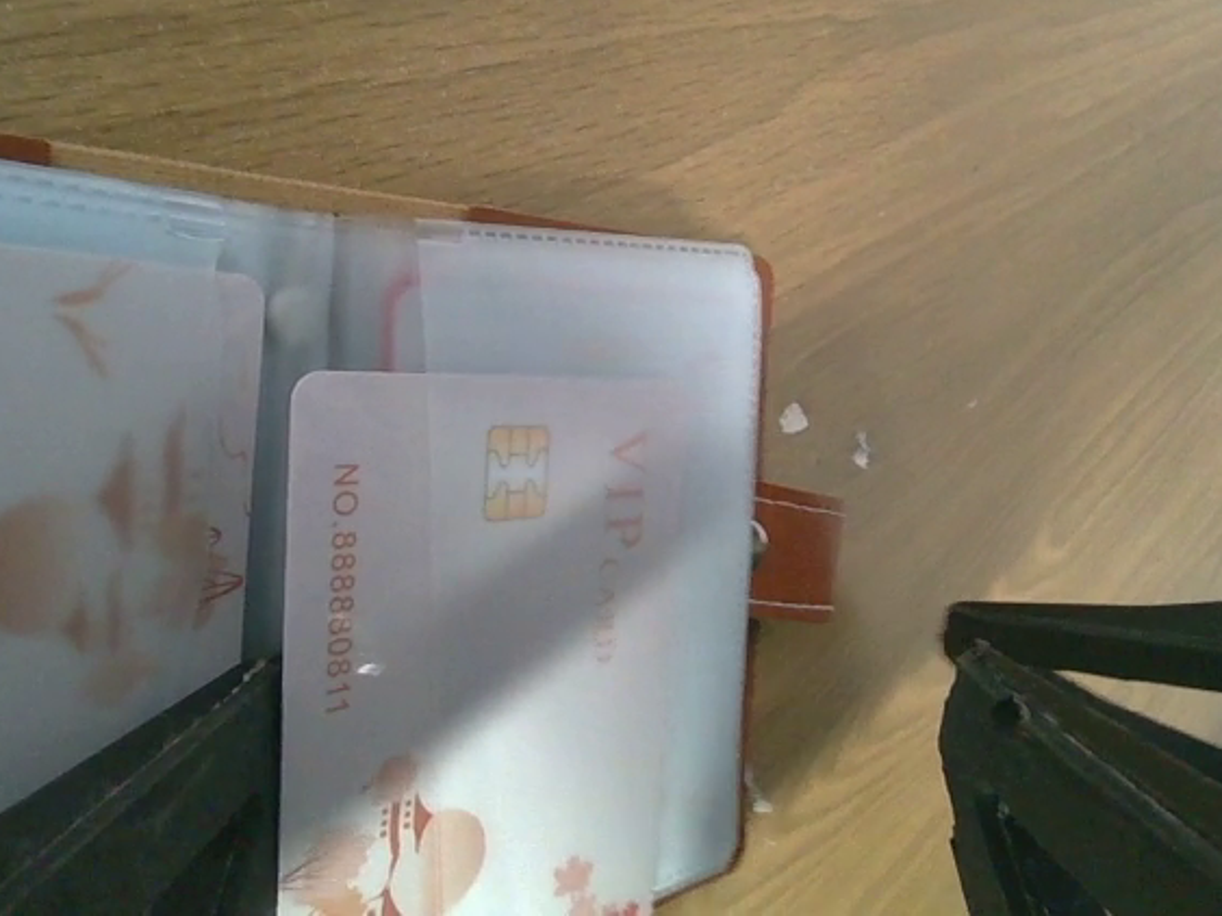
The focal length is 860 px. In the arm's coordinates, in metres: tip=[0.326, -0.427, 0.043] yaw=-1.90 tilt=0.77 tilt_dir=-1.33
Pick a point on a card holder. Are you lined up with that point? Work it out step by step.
Card holder: pixel (799, 554)
Spot straight below the gripper: (544, 673)
Error right in the picture ≈ 0.052 m
Error up in the picture ≈ 0.006 m
Picture right, in the arm's axes = (cos(yaw), sin(yaw)) = (cos(-1.90), sin(-1.90)) = (-0.323, -0.946)
Picture up, in the arm's axes = (-sin(yaw), cos(yaw)) = (0.946, -0.323)
Move = error right × picture right + error up × picture up = 0.052 × (-0.323, -0.946) + 0.006 × (0.946, -0.323) = (-0.011, -0.051) m
Target = tip + move = (0.326, -0.427) + (-0.011, -0.051) = (0.315, -0.478) m
Length of the move = √((-0.011)² + (-0.051)²) = 0.052 m
Lined up (within 0.02 m)? 0.052 ≥ 0.02, so no
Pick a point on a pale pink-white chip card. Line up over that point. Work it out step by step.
Pale pink-white chip card: pixel (508, 569)
Spot straight below the gripper: (544, 673)
Error right in the picture ≈ -0.006 m
Error up in the picture ≈ 0.014 m
Picture right, in the arm's axes = (cos(yaw), sin(yaw)) = (cos(-1.90), sin(-1.90)) = (-0.323, -0.946)
Picture up, in the arm's axes = (-sin(yaw), cos(yaw)) = (0.946, -0.323)
Move = error right × picture right + error up × picture up = -0.006 × (-0.323, -0.946) + 0.014 × (0.946, -0.323) = (0.015, 0.001) m
Target = tip + move = (0.326, -0.427) + (0.015, 0.001) = (0.341, -0.426) m
Length of the move = √(0.015² + 0.001²) = 0.015 m
Already lined up (within 0.02 m)? 0.015 < 0.02, so yes
